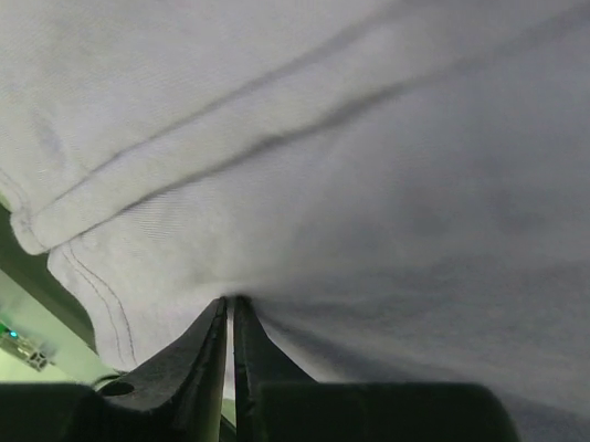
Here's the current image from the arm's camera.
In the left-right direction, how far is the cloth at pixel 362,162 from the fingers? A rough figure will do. Right: 3 centimetres.
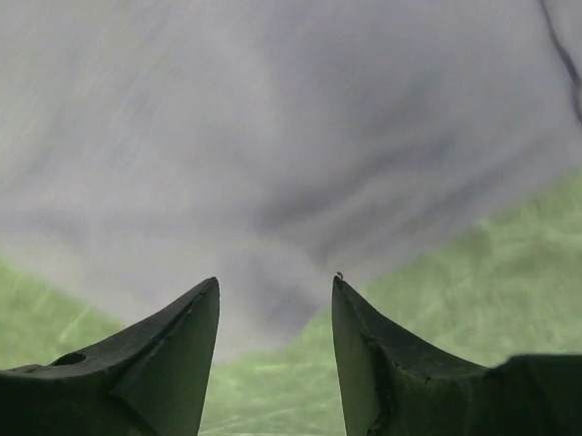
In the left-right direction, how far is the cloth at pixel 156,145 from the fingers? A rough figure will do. Left: 5 centimetres.
